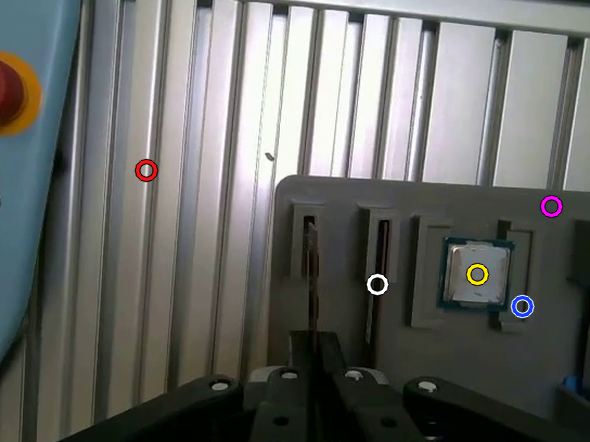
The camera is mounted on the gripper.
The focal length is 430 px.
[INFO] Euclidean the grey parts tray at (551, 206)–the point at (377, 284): 11cm
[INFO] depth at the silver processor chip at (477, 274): 22cm
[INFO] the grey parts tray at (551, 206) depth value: 23cm
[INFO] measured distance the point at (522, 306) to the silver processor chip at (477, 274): 3cm
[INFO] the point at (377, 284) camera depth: 21cm
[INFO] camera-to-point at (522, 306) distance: 22cm
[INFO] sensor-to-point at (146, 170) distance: 23cm
